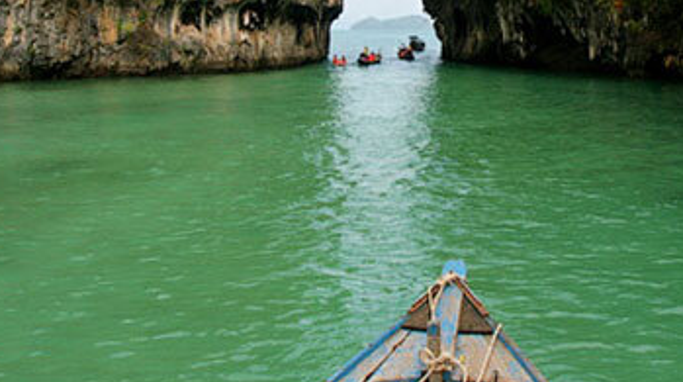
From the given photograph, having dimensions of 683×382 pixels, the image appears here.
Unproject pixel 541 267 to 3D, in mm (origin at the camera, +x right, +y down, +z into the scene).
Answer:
(2089, 778, 6892)

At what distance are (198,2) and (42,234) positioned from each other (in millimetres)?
24773

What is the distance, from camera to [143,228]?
8.87 m

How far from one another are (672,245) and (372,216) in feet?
12.4

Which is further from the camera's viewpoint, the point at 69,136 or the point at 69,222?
the point at 69,136

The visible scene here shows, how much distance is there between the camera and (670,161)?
36.2ft

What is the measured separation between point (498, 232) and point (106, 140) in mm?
10095

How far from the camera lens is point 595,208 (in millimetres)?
8752

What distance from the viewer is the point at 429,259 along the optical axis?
740cm

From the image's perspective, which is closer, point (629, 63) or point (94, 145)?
point (94, 145)

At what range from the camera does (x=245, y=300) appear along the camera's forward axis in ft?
21.6

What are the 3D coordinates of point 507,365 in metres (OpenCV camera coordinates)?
(0.99, 1.00, 3.98)

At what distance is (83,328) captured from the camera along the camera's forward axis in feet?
20.4

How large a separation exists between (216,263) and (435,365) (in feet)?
13.6

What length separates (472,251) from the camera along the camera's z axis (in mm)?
7488

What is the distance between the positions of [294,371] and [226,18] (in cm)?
3012

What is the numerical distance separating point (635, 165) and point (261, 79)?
73.6 ft

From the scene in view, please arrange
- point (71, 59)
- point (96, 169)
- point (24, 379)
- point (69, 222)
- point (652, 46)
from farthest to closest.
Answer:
1. point (71, 59)
2. point (652, 46)
3. point (96, 169)
4. point (69, 222)
5. point (24, 379)

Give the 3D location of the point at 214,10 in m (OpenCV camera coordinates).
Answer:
(-5.87, -8.65, 32.47)

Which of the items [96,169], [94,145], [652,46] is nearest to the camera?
[96,169]

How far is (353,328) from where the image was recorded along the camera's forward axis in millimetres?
5910

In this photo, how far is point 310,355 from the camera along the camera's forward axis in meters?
5.48

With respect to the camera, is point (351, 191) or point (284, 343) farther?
point (351, 191)
